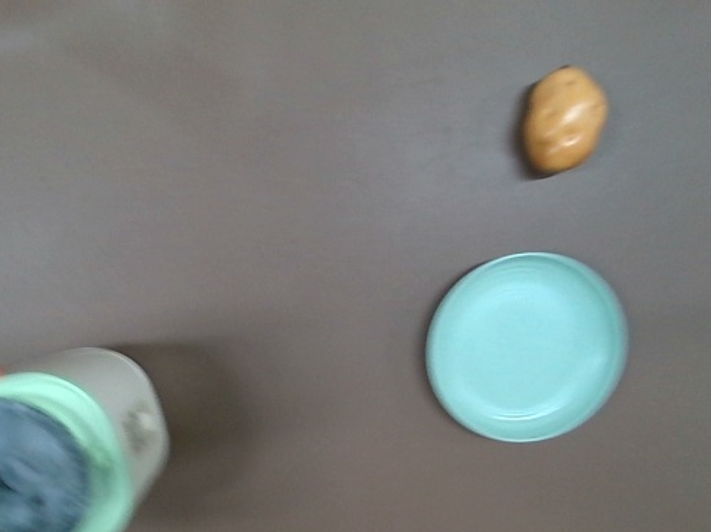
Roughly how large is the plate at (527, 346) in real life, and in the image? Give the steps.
Physical size ≈ 20.7 cm
Opposite edges: (426, 347), (628, 347)
Size in pixels = 628 − 426 = 202 px
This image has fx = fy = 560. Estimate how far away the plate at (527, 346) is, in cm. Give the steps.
Distance = focal length × physical size / size in pixels = 560 × 20.7 / 202 = 57.4 cm
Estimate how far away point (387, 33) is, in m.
0.53
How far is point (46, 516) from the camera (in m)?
0.44
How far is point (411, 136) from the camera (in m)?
0.55
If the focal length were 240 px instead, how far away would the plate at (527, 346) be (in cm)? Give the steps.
Distance = focal length × physical size / size in pixels = 240 × 20.7 / 202 = 24.6 cm
